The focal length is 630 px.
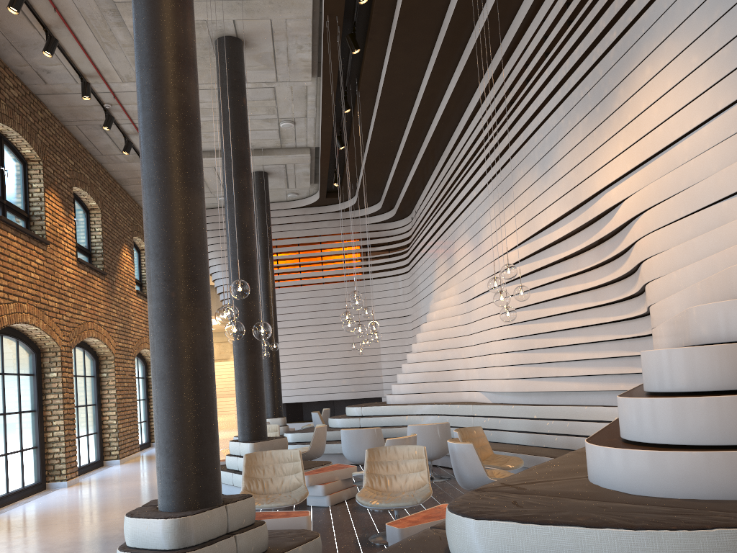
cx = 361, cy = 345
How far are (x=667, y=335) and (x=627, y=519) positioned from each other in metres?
2.11

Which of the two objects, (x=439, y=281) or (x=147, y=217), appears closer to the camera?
(x=147, y=217)

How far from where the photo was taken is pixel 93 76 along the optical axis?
9.42m

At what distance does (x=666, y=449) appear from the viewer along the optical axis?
2282 millimetres

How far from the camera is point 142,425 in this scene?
1636 centimetres

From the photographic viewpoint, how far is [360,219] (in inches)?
651

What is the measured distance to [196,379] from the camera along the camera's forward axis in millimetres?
3735

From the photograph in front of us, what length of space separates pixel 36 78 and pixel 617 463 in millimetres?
10050

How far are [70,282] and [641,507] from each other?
10.7 m

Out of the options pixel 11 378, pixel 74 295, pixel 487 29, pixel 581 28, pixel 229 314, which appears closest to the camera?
pixel 229 314

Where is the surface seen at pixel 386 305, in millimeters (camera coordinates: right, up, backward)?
(636, 1005, -16144)

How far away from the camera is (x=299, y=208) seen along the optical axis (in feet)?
54.2

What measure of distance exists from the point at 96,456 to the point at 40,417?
2842mm

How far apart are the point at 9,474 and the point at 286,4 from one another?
7.36 metres

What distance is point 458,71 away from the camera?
340 inches

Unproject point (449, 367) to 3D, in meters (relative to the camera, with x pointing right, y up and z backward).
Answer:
(1.48, -0.37, -10.61)

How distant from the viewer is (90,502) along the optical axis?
8476 mm

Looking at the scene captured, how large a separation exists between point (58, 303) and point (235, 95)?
463cm

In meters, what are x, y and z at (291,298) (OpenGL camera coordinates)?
(-1.81, 1.22, -16.61)

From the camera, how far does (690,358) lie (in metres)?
2.39

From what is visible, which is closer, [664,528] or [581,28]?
[664,528]

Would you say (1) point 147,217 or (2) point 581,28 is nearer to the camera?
(1) point 147,217

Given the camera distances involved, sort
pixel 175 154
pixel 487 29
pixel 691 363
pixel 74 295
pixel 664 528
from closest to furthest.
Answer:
pixel 664 528 → pixel 691 363 → pixel 175 154 → pixel 487 29 → pixel 74 295
